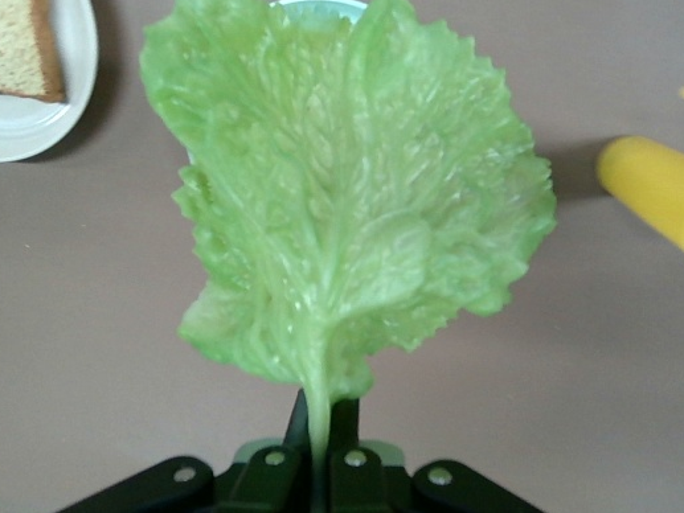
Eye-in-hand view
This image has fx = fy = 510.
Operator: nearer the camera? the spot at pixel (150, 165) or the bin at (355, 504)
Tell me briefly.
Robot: This photo doesn't show any bin.
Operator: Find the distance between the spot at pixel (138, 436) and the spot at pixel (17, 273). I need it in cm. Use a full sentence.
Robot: The actual distance between the spot at pixel (138, 436) and the spot at pixel (17, 273) is close to 20.1 centimeters.
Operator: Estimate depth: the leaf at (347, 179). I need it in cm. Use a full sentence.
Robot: From where the picture was taken, the leaf at (347, 179) is about 13.5 centimeters away.
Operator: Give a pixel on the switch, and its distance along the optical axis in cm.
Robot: I don't see any switch in this image.
